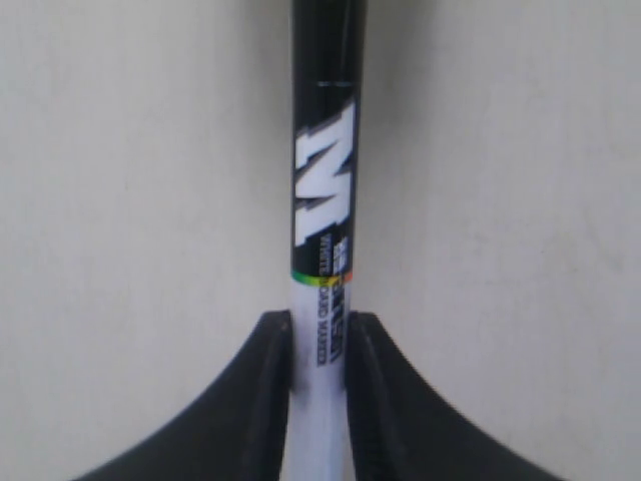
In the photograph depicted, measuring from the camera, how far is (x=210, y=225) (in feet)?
0.514

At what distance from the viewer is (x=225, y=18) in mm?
139

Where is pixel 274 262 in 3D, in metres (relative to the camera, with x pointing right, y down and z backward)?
(-0.014, 0.014, -0.157)

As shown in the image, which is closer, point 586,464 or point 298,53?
point 298,53

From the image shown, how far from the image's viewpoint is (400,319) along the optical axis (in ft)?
0.514

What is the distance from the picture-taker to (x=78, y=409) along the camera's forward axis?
0.184 metres

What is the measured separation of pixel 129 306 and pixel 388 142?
0.102 metres

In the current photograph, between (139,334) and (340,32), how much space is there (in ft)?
0.423

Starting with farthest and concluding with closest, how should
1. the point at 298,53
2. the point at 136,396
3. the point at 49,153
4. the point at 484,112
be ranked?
1. the point at 136,396
2. the point at 49,153
3. the point at 484,112
4. the point at 298,53

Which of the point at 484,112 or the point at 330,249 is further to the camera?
the point at 484,112

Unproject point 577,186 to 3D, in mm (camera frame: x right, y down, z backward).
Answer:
(72, -9, -138)

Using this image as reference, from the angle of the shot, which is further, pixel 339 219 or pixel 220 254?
pixel 220 254

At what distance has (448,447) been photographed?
0.218 ft

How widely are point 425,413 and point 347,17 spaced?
67mm

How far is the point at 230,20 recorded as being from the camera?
139mm

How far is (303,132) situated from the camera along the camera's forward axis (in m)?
0.094

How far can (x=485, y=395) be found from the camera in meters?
0.160

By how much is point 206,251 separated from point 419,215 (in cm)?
6.8

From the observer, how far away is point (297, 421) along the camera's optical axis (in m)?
0.113

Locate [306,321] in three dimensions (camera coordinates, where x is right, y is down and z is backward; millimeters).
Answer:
(-2, 22, -105)

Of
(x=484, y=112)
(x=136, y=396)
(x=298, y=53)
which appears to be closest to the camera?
(x=298, y=53)

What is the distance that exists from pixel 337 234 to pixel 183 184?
0.073 m

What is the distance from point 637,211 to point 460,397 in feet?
0.253
